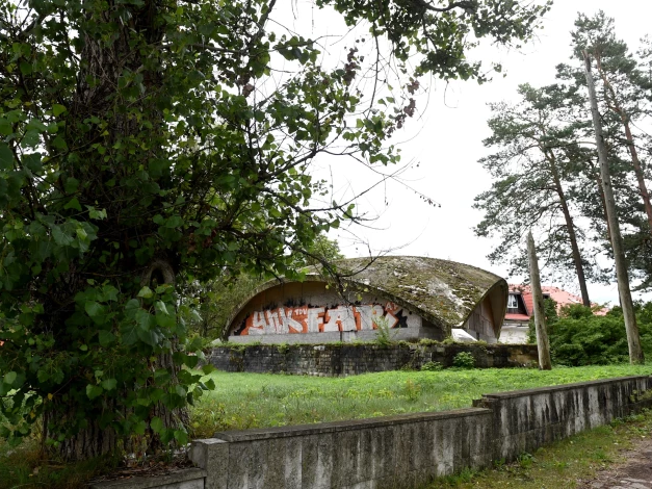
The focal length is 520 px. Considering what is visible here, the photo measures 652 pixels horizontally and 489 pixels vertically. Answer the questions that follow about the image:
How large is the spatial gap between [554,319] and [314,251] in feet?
68.7

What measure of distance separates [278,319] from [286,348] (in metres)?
7.02

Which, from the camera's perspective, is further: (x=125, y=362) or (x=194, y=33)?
(x=194, y=33)

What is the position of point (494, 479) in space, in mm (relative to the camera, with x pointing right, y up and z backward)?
(1771, -2466, -5468)

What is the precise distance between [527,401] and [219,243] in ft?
15.1

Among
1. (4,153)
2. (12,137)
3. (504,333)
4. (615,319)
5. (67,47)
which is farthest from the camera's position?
(504,333)

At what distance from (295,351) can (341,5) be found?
17.7m

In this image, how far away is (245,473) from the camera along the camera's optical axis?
3.61m

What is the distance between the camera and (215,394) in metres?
9.56

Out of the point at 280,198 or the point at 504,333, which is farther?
the point at 504,333

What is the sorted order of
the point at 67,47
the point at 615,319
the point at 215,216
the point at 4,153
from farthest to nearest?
the point at 615,319, the point at 215,216, the point at 67,47, the point at 4,153

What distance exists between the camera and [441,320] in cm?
2190

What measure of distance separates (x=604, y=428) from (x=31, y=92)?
30.0ft

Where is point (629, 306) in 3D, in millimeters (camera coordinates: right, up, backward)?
(10203, -2079, -17450)

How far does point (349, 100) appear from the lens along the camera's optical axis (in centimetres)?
453

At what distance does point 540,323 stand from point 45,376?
14.8 m

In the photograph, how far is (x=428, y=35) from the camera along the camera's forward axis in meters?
6.31

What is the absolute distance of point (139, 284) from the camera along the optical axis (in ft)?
13.4

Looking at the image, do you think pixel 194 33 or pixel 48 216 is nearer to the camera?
pixel 48 216

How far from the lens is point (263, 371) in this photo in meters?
22.9

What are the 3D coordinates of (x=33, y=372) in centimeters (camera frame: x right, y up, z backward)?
(-180, -79, -322)

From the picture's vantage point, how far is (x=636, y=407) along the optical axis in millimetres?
10267

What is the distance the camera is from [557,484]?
5.46 meters
